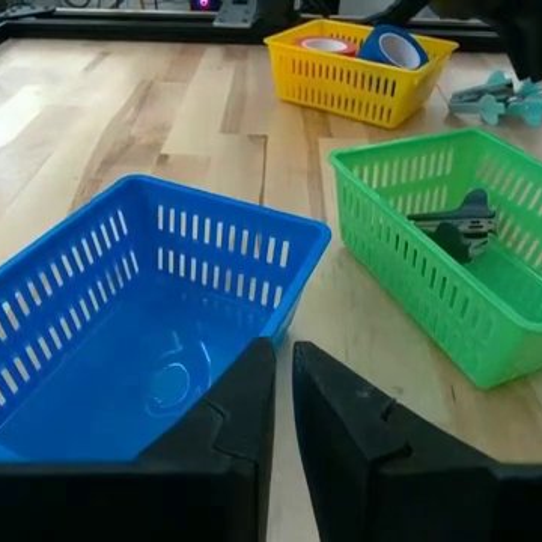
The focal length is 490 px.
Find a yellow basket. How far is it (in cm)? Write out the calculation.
Position in the image: (360, 89)
Opposite edges: (271, 58), (433, 87)
Span in the image = √((433 − 271)² + (87 − 58)²) = 165 px
Physical span ≈ 15.8 cm
Depth = focal length × physical span / span in the image = 490 × 15.8 / 165 = 46.9 cm
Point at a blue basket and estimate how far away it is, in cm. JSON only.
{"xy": [59, 366], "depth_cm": 23.6}
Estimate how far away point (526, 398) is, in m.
0.23
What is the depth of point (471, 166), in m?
0.31
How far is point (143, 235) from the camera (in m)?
0.27
